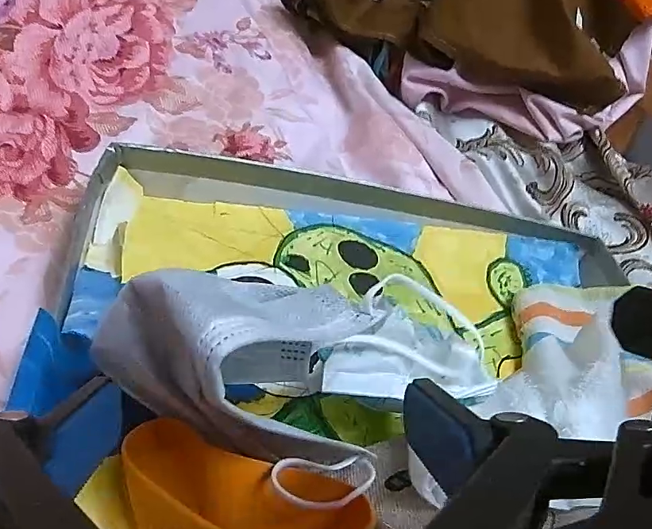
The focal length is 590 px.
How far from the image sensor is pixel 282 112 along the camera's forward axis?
45.1 centimetres

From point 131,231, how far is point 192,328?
0.180 metres

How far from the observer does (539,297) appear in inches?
14.29

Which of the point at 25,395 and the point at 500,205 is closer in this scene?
the point at 25,395

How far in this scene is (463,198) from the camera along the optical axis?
44.9cm

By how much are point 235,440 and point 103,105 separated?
315mm

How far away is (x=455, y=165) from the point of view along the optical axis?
46.3 centimetres

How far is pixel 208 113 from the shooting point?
1.386 ft

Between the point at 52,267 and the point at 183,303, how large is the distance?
0.164 m

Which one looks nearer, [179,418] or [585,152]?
[179,418]

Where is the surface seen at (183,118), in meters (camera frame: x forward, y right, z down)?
(0.413, -0.102, -0.106)

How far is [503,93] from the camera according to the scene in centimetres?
51.8

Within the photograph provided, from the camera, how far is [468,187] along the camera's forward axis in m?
0.451

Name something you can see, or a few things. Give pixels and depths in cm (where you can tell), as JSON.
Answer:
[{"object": "white face mask", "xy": [391, 375]}, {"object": "grey face mask", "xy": [209, 335], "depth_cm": 14.9}, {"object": "shallow painted tray", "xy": [336, 182], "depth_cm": 36.5}, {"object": "orange cup", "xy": [225, 502], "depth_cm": 16.3}, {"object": "striped cloth", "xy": [566, 335]}]

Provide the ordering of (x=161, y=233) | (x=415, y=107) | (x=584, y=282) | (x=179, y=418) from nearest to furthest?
(x=179, y=418), (x=161, y=233), (x=584, y=282), (x=415, y=107)

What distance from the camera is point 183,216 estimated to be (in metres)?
0.336

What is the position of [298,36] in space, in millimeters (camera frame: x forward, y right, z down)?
(532, -22, -215)

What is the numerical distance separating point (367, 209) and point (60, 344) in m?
0.220
